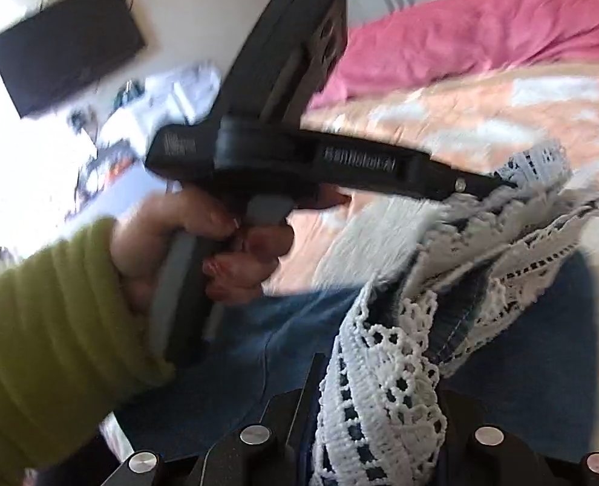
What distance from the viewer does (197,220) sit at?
6.72 inches

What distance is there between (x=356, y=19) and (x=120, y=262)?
3685mm

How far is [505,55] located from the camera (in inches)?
25.28

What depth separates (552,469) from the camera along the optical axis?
0.191ft

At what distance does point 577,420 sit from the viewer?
0.400 ft

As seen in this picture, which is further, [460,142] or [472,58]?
[472,58]

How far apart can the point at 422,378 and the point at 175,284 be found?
0.474ft

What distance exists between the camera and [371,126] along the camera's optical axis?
611mm

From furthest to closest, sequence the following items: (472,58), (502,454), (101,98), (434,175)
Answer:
(101,98)
(472,58)
(434,175)
(502,454)

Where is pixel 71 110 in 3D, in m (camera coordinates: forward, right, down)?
(1.454, -1.109, -0.640)

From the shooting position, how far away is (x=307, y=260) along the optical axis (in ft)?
1.215

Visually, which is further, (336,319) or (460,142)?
(460,142)

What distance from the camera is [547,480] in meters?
0.055

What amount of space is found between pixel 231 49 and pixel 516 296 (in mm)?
2499

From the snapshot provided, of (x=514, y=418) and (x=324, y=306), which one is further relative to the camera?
(x=324, y=306)

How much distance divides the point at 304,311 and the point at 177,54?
2117mm

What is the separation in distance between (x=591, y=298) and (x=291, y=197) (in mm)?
181

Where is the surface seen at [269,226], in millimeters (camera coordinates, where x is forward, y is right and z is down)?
(182, -15, -8)

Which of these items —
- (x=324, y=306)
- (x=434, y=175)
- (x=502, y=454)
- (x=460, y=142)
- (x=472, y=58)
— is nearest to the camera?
(x=502, y=454)

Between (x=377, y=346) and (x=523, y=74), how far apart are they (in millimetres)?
714

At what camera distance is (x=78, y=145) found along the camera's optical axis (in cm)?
146.8

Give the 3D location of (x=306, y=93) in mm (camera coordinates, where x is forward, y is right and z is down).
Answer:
(185, 1, -78)

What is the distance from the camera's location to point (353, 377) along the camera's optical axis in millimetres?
81
